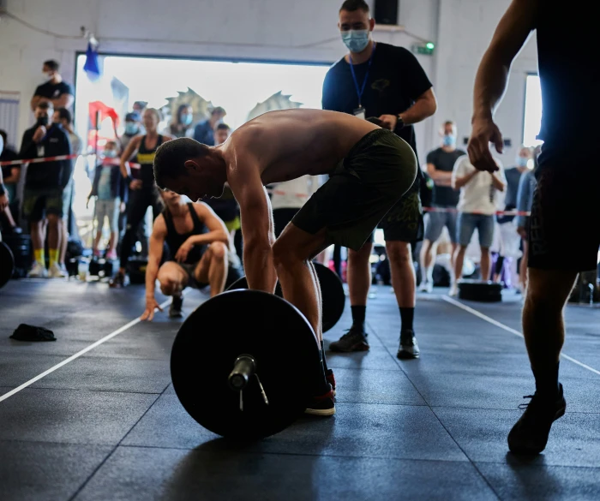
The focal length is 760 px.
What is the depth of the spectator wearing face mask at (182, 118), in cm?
874.2
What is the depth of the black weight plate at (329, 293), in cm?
367.0
